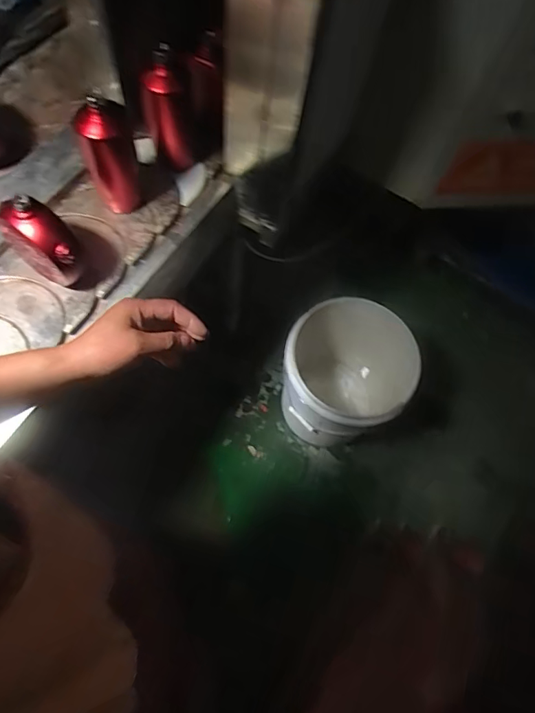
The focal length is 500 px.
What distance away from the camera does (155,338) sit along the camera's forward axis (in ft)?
1.559

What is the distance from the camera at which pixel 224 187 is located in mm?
863

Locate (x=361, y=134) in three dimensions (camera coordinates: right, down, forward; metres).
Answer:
(0.184, -0.435, 0.976)

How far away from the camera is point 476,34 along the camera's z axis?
2.427ft

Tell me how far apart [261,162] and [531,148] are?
0.508 meters

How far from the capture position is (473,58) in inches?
30.42

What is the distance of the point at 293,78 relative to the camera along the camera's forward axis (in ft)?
2.915

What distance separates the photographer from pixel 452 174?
0.951m

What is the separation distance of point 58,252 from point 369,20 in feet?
1.924

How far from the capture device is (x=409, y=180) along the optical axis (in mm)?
1002

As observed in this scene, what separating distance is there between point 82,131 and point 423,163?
624 mm

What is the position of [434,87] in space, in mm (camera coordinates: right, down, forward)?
(283, -455, 842)

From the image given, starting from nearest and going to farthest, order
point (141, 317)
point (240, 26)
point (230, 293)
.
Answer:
point (141, 317) < point (240, 26) < point (230, 293)

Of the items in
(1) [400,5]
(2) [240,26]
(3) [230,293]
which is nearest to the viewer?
(1) [400,5]

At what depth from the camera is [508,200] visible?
3.357ft

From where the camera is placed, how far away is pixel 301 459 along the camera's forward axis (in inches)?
53.72

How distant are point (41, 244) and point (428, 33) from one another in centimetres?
66.5

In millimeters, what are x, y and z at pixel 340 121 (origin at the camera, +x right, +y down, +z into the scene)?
(140, -454, 960)

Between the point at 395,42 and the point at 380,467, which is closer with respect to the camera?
the point at 395,42

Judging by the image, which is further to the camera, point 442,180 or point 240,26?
point 442,180

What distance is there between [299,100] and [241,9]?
0.177 m

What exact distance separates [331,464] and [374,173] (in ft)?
2.494
